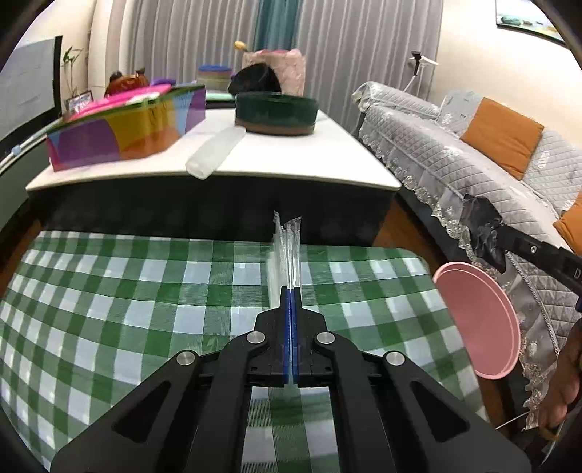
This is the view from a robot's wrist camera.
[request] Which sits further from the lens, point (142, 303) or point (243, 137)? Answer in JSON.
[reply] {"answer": "point (243, 137)"}
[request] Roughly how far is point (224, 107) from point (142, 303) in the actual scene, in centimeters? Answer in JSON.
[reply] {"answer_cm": 52.4}
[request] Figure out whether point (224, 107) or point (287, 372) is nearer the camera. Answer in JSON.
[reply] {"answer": "point (287, 372)"}
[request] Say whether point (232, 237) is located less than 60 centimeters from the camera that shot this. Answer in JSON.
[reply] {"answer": true}
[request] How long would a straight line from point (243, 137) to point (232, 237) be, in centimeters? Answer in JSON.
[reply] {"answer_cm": 14.8}
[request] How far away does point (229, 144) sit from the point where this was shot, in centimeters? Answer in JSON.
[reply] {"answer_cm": 26.2}
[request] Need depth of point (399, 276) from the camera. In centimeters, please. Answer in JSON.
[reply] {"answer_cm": 27.0}
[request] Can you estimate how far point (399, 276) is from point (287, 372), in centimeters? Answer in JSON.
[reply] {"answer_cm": 24.9}
